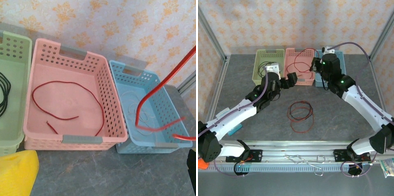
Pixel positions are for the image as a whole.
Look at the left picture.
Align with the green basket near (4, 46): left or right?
Left.
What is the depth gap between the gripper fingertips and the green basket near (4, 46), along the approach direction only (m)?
0.352 m.
